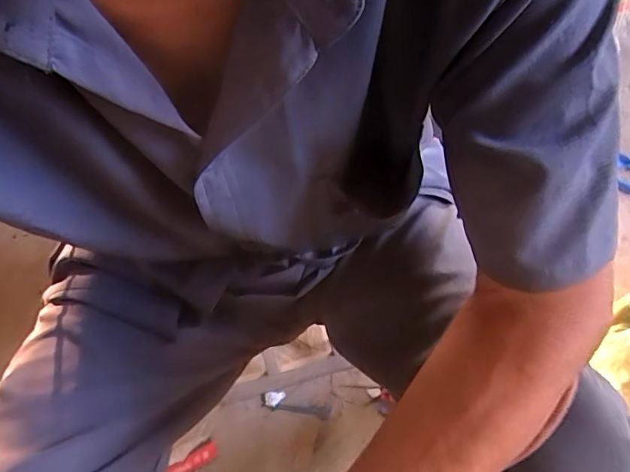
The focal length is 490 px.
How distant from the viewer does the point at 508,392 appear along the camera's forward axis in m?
0.25

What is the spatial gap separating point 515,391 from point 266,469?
0.56 metres

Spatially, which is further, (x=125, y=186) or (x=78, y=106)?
(x=125, y=186)

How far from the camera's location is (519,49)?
0.718ft

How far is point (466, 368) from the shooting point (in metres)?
0.27

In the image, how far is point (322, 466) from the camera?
71.4 cm

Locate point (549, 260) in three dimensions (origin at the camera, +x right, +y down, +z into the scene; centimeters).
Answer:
(12.2, 1.3, 25.5)

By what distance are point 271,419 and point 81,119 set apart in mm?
627

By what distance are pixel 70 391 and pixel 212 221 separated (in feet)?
0.63

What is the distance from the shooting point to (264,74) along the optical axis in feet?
0.71

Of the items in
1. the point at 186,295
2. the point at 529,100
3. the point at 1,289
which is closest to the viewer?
the point at 529,100

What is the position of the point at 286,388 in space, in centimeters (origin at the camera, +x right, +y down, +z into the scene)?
(-4.5, 23.7, 76.4)

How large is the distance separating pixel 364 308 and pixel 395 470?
0.18 m

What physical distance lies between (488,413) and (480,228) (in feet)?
0.32

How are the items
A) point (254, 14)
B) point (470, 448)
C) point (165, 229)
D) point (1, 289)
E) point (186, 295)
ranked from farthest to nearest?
point (1, 289) > point (186, 295) > point (165, 229) > point (470, 448) > point (254, 14)

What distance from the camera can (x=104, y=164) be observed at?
259mm

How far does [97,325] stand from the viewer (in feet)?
1.35

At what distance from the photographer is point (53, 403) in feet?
1.18

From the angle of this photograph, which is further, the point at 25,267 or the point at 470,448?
the point at 25,267

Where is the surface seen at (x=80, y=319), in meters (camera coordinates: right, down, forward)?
(-0.197, 0.070, 0.412)

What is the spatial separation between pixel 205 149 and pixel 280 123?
0.139ft

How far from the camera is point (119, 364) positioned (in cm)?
39.9

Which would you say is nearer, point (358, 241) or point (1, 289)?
point (358, 241)
